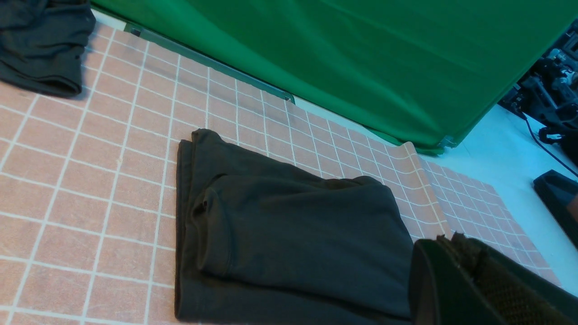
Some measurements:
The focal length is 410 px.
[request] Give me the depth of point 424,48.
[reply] Approx. 754 mm
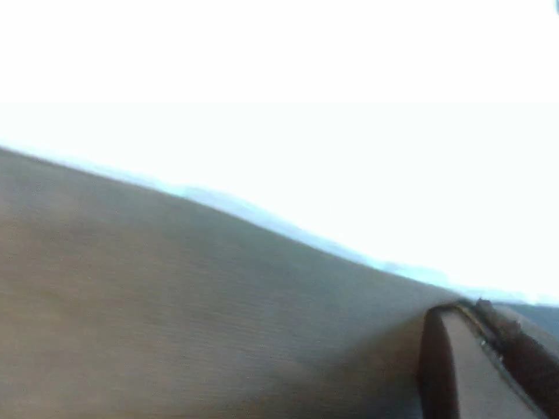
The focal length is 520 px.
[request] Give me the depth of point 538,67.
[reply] Approx. 155 mm
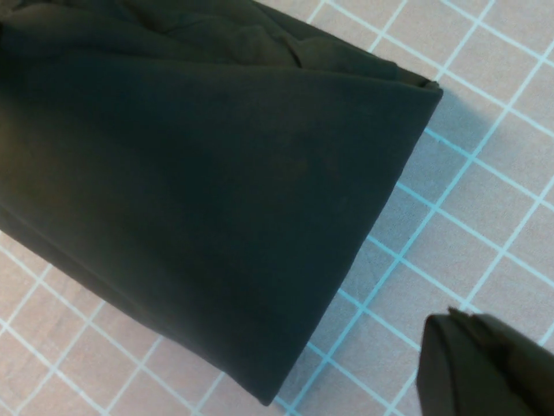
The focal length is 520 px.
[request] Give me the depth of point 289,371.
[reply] Approx. 335 mm
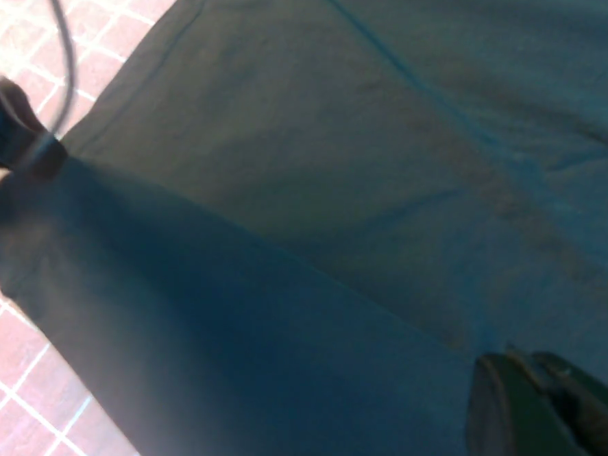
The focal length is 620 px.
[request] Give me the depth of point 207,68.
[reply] Approx. 473 mm
